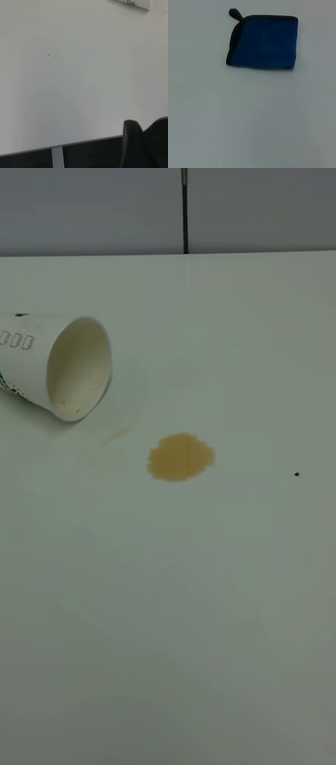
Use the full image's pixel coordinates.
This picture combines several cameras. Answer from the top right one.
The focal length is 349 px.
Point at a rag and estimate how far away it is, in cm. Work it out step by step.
Position in the image: (264, 41)
Edges: (230, 38), (296, 42)
Apparent span = √((296 - 230)² + (42 - 38)²) = 66 px
True span ≈ 11.2 cm
Depth = focal length · true span / apparent span = 349 · 11.2 / 66 = 59.2 cm
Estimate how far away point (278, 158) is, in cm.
50.2
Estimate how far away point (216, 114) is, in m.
0.548
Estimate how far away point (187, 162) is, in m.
0.508
